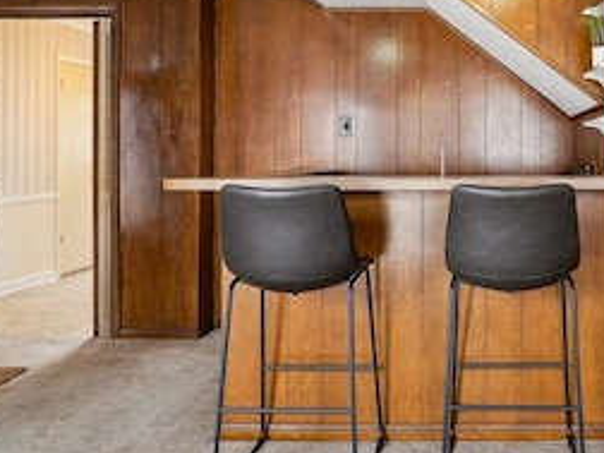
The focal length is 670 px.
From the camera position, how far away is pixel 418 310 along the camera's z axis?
2727 millimetres

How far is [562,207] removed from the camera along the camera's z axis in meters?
2.07

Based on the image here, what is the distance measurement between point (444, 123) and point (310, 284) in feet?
8.07

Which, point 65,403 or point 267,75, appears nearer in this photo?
point 65,403

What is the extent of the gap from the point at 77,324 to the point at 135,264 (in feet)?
2.37

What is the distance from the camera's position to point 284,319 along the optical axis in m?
2.86

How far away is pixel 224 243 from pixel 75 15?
2.86m

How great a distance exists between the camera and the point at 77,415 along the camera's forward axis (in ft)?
11.1

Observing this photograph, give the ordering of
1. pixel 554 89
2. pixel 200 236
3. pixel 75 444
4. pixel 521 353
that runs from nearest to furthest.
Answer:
pixel 521 353 < pixel 75 444 < pixel 554 89 < pixel 200 236

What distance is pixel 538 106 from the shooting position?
423 centimetres

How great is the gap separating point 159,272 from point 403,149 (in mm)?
1716

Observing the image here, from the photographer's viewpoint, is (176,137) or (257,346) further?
(176,137)

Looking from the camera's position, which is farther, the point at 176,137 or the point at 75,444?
the point at 176,137

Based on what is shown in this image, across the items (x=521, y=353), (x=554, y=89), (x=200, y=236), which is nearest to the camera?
(x=521, y=353)

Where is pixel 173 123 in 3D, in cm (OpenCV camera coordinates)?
(-76, -67, 455)

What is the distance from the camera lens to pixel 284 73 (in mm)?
4695

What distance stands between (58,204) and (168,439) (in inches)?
163

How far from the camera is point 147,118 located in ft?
15.0

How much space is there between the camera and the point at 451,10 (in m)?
3.79

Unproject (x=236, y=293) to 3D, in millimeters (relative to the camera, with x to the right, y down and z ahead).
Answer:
(-231, 257, 2920)

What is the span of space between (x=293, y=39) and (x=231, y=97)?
0.58 metres

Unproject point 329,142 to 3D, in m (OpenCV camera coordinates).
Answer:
(0.21, -0.58, 4.68)

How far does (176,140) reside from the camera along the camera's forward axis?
15.0 ft
